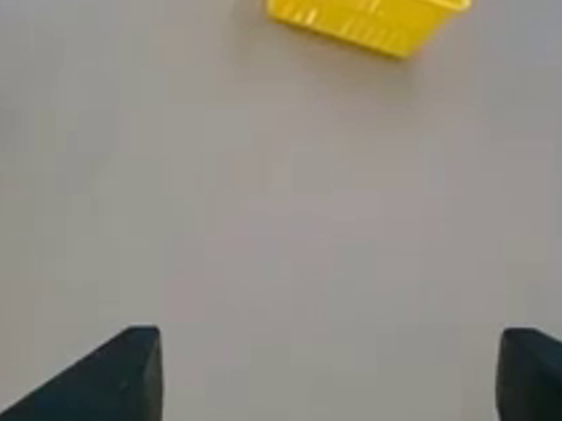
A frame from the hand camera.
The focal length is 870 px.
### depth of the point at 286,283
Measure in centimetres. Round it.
42 centimetres

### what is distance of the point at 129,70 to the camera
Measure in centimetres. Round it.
47 centimetres

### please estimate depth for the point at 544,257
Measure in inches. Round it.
19 inches

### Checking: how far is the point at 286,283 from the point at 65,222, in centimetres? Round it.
11 centimetres

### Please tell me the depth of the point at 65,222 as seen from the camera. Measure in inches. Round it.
16 inches

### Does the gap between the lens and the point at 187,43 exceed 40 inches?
Nope

